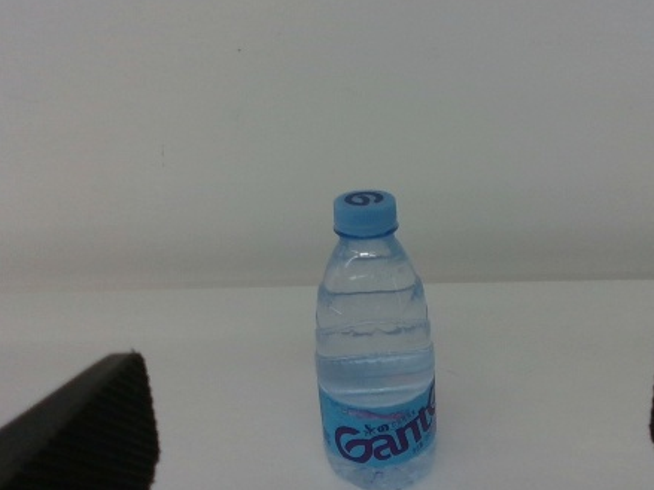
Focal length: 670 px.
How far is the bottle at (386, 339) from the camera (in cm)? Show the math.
Real size ≈ 5.8 cm
Edge pixels: (317, 342), (430, 338)
Size in the image = √((430 − 317)² + (342 − 338)²) = 113 px
Distance = focal length × real size / size in the image = 670 × 5.8 / 113 = 34.4 cm
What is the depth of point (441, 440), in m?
0.413
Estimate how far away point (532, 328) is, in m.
0.533
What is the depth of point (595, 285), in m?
0.595
